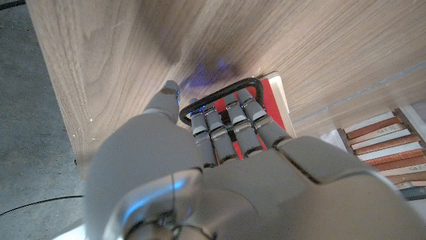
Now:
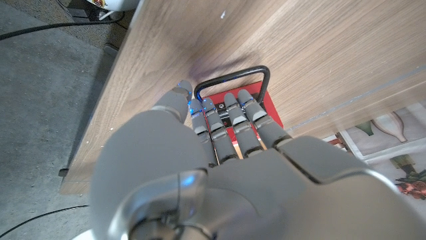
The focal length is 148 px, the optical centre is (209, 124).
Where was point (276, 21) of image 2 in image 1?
out of view
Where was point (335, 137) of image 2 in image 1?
[390, 116]
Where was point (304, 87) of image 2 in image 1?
[355, 39]
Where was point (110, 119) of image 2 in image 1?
[81, 108]
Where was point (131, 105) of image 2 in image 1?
[96, 88]
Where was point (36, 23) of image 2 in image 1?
hidden
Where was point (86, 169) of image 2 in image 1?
[92, 160]
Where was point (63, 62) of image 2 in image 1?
hidden
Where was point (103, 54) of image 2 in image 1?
hidden
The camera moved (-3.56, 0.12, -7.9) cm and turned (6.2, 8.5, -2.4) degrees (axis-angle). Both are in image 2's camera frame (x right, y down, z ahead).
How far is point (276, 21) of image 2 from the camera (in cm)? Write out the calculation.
Same point in image 1: out of view, so can't triangulate
Depth: about 17.0 cm
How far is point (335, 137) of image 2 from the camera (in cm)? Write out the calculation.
Same point in image 1: (390, 116)
Lens distortion: small
With the camera's turn undone = (390, 116) rotated by (-6.2, -8.5, 2.4) degrees = (344, 138)
Parallax in x = 344 - 335 = 9 px, too small to triangulate
Depth: about 60.0 cm
